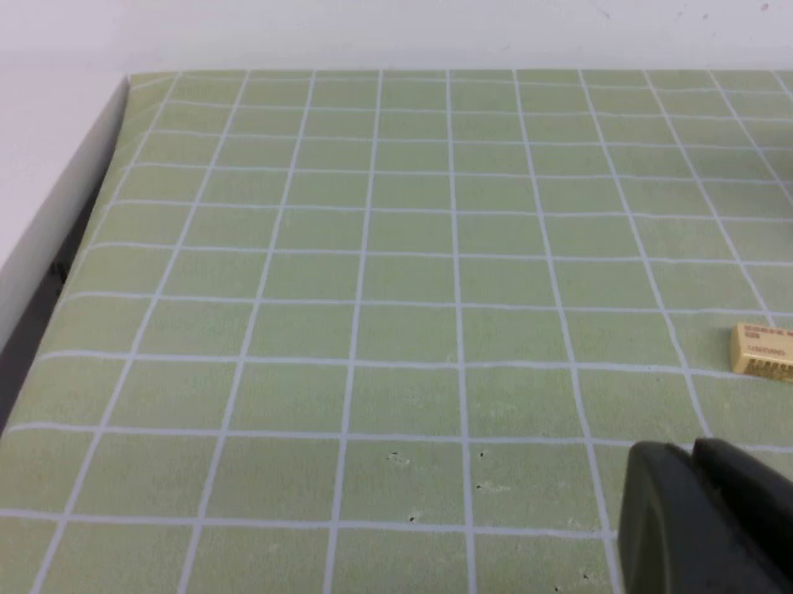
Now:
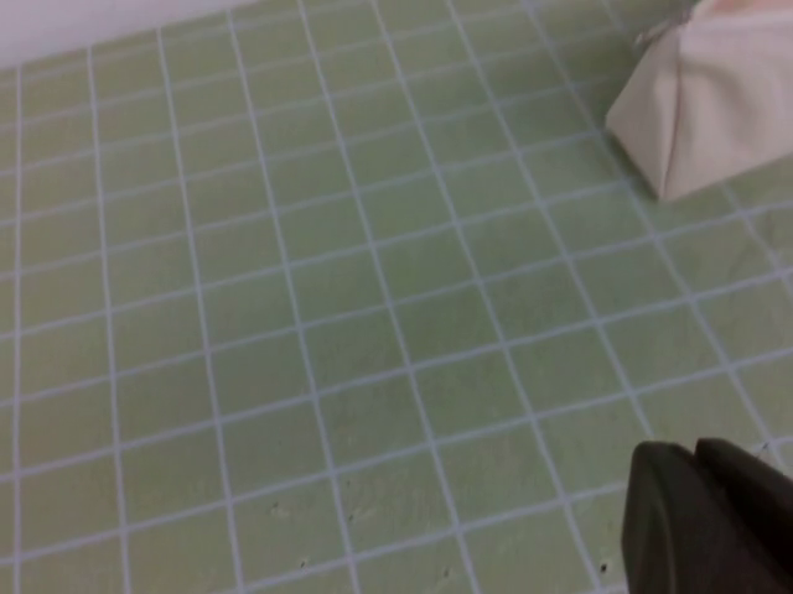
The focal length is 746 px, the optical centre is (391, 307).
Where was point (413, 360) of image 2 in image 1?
[577, 360]
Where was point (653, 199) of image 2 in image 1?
out of view
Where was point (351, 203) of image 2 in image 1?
[533, 222]
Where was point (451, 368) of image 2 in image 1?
[621, 378]
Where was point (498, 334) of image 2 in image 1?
[681, 359]
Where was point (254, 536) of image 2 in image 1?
[364, 475]
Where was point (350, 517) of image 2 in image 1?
[477, 486]
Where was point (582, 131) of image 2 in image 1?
[792, 217]
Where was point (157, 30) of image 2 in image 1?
[379, 71]
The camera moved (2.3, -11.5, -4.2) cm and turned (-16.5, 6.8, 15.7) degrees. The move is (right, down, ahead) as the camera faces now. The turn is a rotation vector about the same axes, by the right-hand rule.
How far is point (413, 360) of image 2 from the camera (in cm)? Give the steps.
Match in image 1: (577, 360)
Lens distortion: small
With the camera's turn undone = (577, 360) rotated by (16.5, -6.8, -15.7) degrees = (468, 105)
Parallax in y = 105 - 360 = -255 px
Pixels from centre = 105 - 307 = -202 px
Depth = (focal length * move down - pixels from centre * move ahead) / parallax = (746 * (-11.5) - (-202) * (-4.2)) / (-255) = (-8579 - 848.4) / (-255) = -9427.4 / (-255) = 37.0 cm
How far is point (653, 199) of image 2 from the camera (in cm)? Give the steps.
Match in image 1: out of view, so can't triangulate
Depth: about 41.2 cm
